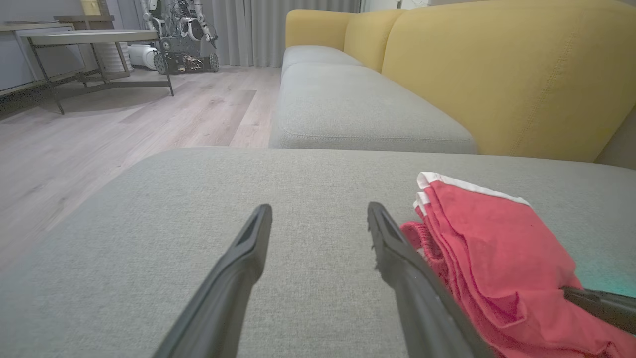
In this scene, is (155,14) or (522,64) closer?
(522,64)

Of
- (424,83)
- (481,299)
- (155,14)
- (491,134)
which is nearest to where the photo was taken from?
(481,299)

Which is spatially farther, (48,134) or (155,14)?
(155,14)

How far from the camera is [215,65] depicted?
2.90 m

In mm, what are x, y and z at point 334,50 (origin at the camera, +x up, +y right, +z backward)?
(1252, 144, -2171)

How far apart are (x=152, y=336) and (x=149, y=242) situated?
3.94 inches

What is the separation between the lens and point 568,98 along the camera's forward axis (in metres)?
0.52

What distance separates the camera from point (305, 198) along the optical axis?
298 millimetres

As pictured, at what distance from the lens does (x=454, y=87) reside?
0.81 m

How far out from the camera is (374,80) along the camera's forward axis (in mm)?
1035

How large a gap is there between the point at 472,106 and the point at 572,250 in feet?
1.98

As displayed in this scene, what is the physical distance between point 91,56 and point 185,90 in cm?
89.1

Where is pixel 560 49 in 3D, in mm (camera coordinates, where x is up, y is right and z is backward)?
(303, 523, -491)

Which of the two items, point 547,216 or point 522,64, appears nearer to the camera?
point 547,216

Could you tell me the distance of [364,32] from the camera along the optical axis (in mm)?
1803

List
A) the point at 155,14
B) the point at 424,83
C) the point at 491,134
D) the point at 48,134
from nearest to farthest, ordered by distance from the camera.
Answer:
1. the point at 491,134
2. the point at 424,83
3. the point at 48,134
4. the point at 155,14

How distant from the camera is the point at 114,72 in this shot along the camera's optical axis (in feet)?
7.87

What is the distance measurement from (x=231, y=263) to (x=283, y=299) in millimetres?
137

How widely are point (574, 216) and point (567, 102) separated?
0.41 metres

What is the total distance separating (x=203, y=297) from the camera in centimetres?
6.1

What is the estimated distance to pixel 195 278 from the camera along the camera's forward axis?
8.01 inches

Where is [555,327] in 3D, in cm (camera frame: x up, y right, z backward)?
(-9.1, 15.6, -15.0)

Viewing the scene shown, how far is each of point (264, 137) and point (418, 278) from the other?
4.526ft
